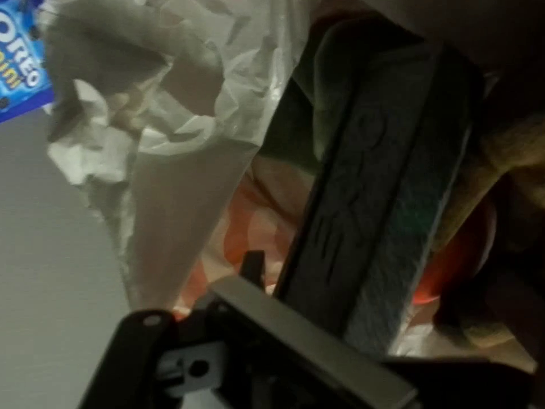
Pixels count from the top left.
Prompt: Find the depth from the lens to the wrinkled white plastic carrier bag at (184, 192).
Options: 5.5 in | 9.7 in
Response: 9.7 in

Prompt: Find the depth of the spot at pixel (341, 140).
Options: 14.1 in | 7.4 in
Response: 7.4 in

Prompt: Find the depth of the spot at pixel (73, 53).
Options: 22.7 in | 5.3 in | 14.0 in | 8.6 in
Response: 8.6 in

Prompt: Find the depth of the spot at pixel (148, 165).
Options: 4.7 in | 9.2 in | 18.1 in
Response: 9.2 in

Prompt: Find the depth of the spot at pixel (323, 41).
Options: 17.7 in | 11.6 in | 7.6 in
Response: 7.6 in

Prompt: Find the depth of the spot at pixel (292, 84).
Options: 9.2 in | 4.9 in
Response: 9.2 in

